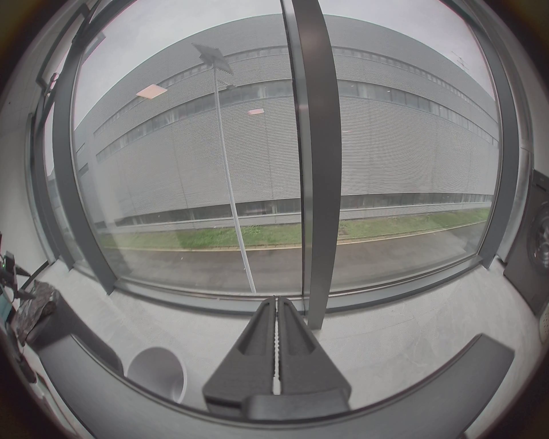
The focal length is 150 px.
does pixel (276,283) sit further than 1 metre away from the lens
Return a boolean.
False
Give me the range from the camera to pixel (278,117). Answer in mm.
394 millimetres
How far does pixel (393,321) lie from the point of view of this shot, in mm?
478 millimetres
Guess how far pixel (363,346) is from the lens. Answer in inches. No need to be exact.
17 inches
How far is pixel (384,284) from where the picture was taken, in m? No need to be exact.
0.63 metres
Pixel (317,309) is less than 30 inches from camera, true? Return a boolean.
True
